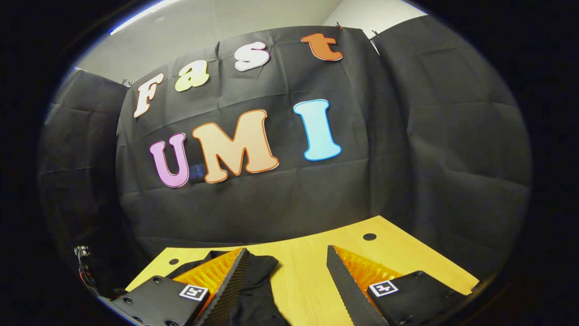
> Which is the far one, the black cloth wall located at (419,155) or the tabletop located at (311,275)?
the black cloth wall
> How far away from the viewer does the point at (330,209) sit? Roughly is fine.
71 cm
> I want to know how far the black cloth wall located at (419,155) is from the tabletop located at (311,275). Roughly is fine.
78 cm
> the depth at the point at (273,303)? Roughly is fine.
28 cm
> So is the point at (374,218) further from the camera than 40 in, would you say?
no
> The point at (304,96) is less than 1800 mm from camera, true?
yes
